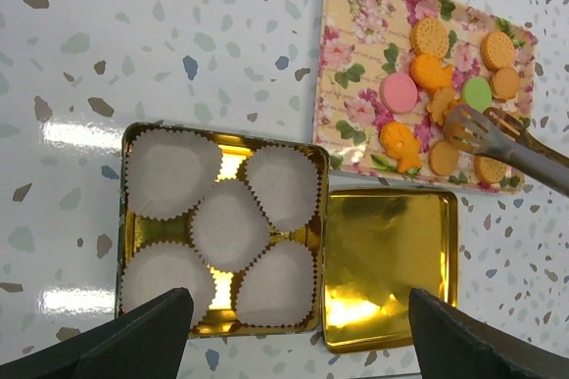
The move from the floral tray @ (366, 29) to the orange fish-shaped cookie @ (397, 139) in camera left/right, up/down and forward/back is 3.2 cm to the right, 11.8 cm down and 0.1 cm forward.
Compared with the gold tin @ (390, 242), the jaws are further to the left in the image.
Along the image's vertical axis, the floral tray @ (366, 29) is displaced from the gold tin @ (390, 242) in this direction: up.
